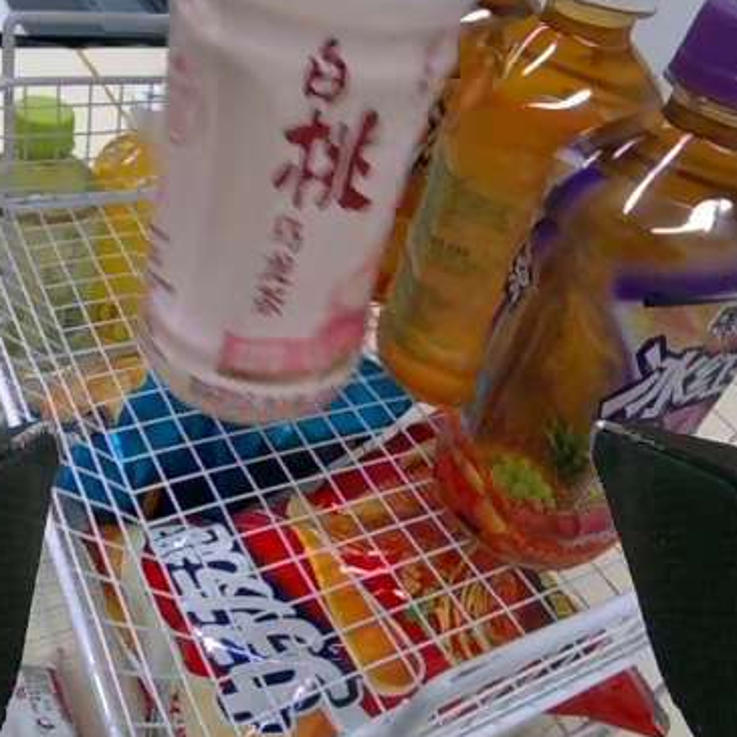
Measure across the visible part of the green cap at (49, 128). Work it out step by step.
True size ≈ 2.6 cm
Edges: (15, 128), (73, 128)
Size in the image = 73 - 15 = 58 px
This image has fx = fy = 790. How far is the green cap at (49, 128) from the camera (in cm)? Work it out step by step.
Distance from the camera = focal length · true size / size in the image = 790 · 2.6 / 58 = 35.4 cm
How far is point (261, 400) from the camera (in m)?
0.204
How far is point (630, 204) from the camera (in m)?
0.172
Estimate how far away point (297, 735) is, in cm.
25.9
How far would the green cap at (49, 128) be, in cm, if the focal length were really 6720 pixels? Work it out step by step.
Distance from the camera = focal length · true size / size in the image = 6720 · 2.6 / 58 = 301.2 cm
